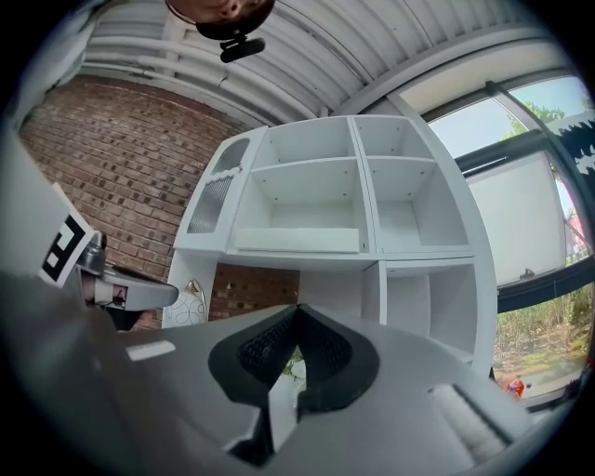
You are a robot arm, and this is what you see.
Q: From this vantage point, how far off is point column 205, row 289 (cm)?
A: Around 55.8 centimetres
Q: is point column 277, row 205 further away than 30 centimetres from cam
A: Yes
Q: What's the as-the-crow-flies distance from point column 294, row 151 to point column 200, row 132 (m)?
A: Around 0.787 metres
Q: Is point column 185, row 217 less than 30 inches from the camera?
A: Yes
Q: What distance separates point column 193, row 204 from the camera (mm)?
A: Around 486 millimetres
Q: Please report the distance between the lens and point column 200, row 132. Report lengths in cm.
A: Around 77.8 centimetres
